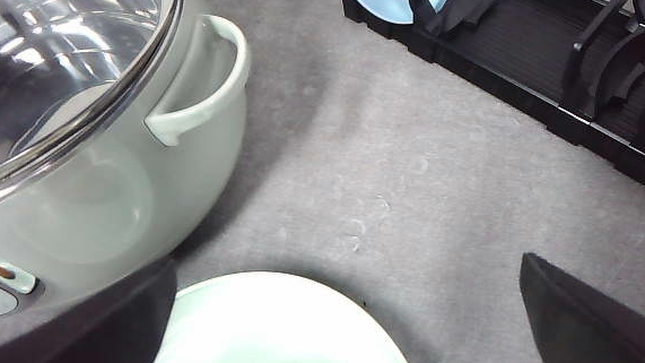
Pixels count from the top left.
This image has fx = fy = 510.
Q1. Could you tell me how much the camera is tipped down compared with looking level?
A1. 61°.

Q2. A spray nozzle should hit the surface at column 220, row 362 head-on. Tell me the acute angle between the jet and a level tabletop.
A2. 81°.

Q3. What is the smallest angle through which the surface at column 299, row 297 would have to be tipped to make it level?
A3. 47°.

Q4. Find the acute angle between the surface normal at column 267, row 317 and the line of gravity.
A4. 28°.

